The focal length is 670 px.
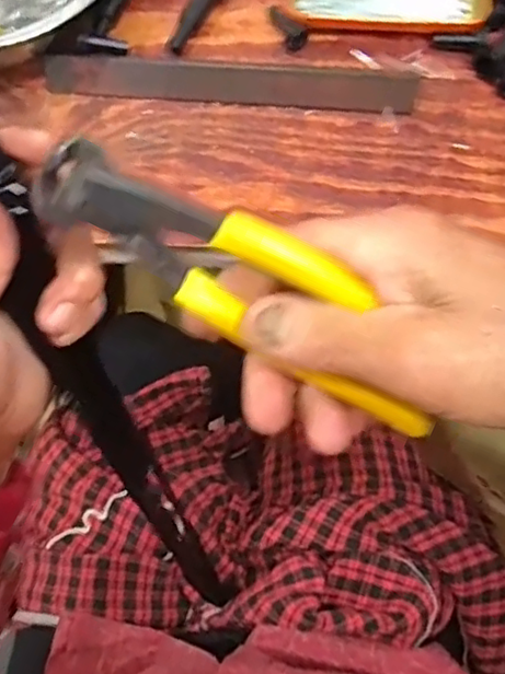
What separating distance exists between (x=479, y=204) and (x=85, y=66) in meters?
0.302

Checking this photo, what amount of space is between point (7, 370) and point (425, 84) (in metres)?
0.380

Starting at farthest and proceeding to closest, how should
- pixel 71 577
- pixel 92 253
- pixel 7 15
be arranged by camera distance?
pixel 71 577
pixel 7 15
pixel 92 253

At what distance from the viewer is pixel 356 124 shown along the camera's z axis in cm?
48.7

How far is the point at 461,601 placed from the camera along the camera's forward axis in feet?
1.771

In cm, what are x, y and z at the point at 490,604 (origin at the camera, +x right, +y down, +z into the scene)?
(18.3, 20.7, 53.7)

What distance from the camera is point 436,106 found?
1.614ft

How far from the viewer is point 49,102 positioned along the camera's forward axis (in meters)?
0.482

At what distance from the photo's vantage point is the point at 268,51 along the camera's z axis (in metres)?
0.500

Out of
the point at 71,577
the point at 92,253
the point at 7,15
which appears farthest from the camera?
the point at 71,577

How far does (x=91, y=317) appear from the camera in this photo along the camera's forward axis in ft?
0.946

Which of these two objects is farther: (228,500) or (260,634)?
(228,500)

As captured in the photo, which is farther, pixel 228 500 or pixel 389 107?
pixel 228 500

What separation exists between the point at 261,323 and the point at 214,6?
1.233 ft

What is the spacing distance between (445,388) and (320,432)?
0.192ft

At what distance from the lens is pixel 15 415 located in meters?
0.292

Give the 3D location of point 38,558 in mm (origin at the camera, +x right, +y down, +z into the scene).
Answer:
(-181, 188, 568)

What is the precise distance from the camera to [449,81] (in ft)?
1.628

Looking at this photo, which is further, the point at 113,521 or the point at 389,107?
the point at 113,521

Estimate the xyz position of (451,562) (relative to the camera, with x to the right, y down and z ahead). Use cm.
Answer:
(15.1, 17.1, 52.3)

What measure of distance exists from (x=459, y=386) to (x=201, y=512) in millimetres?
397

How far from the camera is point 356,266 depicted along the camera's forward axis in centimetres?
21.5

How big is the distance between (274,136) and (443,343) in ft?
1.077
